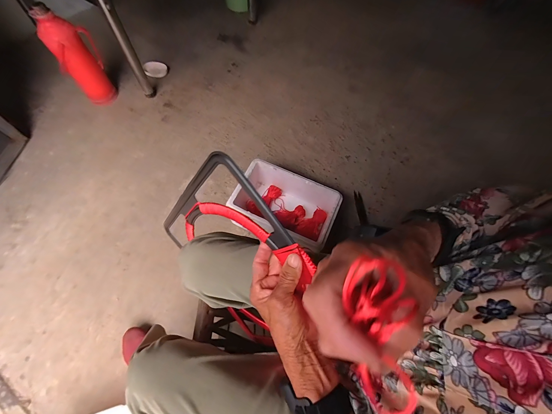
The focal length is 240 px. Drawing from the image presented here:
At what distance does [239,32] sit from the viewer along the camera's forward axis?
4.936 ft

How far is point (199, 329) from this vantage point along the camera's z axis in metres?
0.506

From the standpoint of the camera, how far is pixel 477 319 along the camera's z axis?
17.6 centimetres

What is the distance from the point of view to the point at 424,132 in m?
1.128

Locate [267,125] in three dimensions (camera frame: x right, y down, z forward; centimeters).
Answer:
(-4.2, -38.4, 114.5)

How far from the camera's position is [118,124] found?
1132 millimetres

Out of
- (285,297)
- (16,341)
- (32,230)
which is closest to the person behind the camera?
(285,297)

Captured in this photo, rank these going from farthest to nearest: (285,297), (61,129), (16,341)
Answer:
(61,129)
(16,341)
(285,297)

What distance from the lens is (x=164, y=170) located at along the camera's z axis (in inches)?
40.04

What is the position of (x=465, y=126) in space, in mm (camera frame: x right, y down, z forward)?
(1097, -467, 1402)

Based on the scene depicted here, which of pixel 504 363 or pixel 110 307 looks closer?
pixel 504 363

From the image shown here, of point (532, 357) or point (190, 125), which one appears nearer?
point (532, 357)

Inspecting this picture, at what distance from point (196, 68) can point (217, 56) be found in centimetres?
15.8

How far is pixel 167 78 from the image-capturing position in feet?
4.212

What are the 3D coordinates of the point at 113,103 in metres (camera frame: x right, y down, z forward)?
(-0.788, -0.501, 1.174)

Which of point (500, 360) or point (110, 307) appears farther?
point (110, 307)

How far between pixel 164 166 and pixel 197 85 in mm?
531

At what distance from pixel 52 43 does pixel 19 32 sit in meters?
0.742

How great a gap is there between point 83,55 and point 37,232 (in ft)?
2.427

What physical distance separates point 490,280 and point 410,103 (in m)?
1.408

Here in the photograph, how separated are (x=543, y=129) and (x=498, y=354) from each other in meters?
1.746

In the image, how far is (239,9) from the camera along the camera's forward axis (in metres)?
1.589

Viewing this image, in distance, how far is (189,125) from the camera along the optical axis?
1.144 metres
